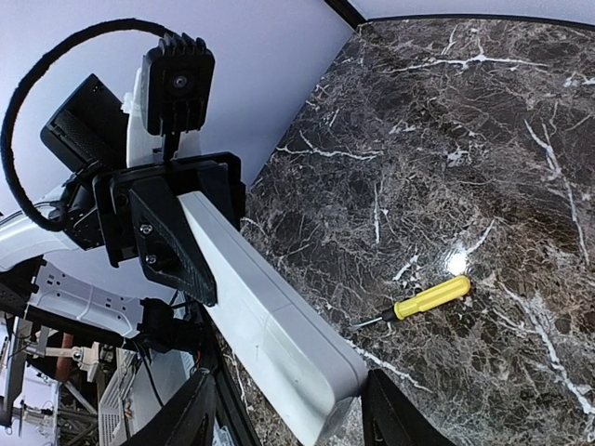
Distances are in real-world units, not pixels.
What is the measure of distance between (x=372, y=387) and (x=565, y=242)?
0.257 meters

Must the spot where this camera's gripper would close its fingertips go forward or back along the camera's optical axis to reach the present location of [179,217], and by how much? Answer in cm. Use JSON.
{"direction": "forward", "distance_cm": 6.1}

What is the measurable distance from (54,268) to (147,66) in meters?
0.430

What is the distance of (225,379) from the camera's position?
0.493 meters

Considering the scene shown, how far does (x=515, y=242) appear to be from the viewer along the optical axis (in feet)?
0.816

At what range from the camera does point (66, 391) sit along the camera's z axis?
111.30 inches

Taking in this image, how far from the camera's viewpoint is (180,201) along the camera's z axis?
163 mm

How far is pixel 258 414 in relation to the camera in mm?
409

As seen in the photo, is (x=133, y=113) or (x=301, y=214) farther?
(x=301, y=214)

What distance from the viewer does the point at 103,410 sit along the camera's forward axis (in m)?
1.004

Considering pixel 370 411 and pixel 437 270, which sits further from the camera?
pixel 437 270

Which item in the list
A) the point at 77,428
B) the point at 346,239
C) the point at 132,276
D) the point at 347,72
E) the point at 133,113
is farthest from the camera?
the point at 77,428

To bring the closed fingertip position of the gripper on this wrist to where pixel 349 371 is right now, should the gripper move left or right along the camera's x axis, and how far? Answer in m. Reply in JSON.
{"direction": "right", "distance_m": 0.017}

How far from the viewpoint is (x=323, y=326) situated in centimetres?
9.7

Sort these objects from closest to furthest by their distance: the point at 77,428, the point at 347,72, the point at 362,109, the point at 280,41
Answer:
the point at 362,109 → the point at 347,72 → the point at 280,41 → the point at 77,428

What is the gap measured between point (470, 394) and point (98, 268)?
73.2 cm

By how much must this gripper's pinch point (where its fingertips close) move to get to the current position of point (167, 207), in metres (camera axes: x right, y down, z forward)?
(-0.063, -0.060, 0.063)

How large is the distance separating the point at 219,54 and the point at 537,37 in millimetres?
562

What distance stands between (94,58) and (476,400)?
0.757 meters

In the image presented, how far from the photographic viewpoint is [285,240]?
0.519 meters

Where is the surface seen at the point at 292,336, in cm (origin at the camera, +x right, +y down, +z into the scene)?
(0.1, 3.5, 9.4)

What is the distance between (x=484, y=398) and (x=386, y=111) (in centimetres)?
39.9

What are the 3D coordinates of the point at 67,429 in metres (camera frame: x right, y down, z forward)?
(-2.353, 2.187, 2.324)

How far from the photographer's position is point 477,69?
0.341m

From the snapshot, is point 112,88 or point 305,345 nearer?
point 305,345

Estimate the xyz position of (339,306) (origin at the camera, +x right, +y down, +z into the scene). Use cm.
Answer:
(6.3, 10.2, 38.5)

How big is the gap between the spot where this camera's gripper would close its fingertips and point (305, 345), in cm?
1.6
